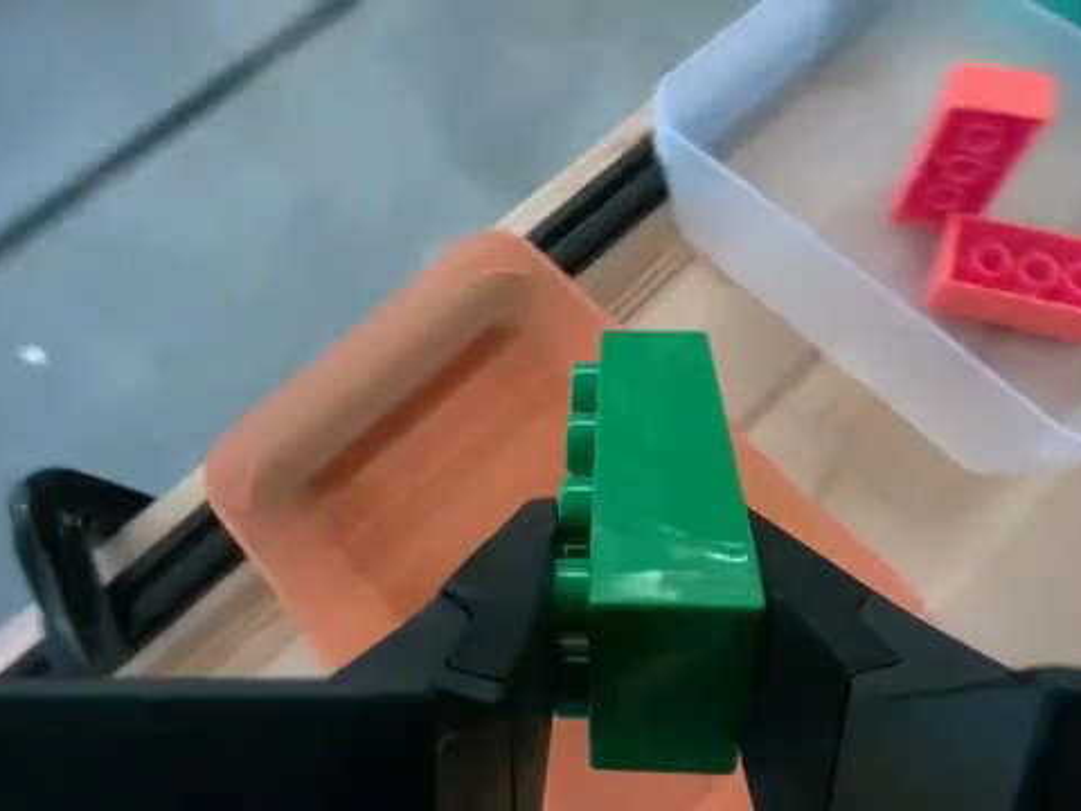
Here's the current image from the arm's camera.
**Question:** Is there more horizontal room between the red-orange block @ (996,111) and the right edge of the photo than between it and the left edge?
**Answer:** no

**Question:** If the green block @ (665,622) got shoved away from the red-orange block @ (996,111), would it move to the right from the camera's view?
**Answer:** no

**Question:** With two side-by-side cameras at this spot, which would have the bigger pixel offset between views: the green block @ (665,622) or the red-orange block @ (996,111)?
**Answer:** the green block

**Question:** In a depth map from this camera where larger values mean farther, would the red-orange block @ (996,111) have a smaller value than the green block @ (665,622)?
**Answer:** no

